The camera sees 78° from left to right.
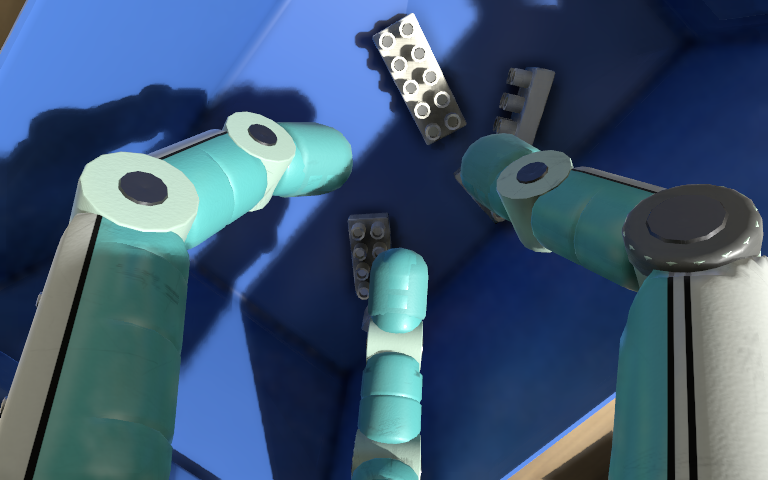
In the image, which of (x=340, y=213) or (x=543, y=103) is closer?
(x=543, y=103)

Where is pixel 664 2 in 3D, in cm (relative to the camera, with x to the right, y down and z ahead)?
(10.9, -9.2, 18.6)

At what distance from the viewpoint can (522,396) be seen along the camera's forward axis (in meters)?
0.137

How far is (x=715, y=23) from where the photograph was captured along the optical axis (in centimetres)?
17.1

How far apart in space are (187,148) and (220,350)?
14.3 centimetres

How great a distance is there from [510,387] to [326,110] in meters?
0.138

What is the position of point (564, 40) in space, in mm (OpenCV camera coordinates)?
(75, -82, 198)

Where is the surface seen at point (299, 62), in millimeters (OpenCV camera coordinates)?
(-36, -76, 206)

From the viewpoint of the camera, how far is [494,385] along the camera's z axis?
15.1cm

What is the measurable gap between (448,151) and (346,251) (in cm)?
6.9

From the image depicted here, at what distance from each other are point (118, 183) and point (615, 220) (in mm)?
81

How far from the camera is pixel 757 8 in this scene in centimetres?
14.6

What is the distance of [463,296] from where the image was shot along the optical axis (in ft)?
0.692

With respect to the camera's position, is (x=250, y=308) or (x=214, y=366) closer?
(x=214, y=366)

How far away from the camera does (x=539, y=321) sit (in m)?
0.154

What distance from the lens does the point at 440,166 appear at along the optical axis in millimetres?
218

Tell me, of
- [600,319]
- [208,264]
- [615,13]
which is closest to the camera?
[600,319]

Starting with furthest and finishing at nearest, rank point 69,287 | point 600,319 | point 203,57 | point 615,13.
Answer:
point 615,13, point 203,57, point 600,319, point 69,287

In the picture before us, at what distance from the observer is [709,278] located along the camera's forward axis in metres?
0.064

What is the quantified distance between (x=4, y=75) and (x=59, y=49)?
1.3 centimetres

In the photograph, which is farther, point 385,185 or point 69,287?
point 385,185

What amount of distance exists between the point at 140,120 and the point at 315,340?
0.138 meters

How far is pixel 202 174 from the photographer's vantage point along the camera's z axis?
0.086m
